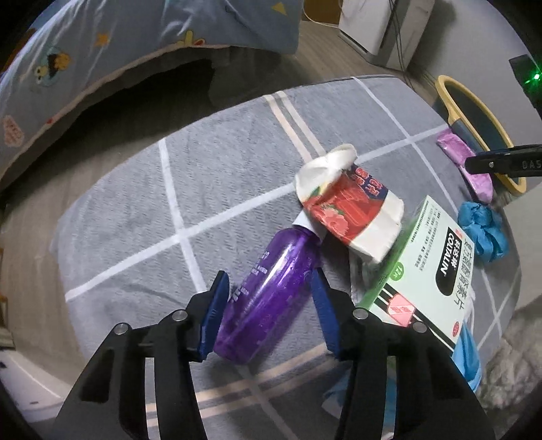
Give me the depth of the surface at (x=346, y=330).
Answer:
About 6.9 cm
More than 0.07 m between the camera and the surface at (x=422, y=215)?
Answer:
Yep
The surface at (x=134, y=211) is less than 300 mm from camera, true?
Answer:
Yep
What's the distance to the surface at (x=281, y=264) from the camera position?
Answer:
About 11.4 cm
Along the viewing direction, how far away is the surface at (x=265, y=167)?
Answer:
About 16.4 cm
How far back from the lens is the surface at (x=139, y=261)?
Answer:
About 13.6 cm
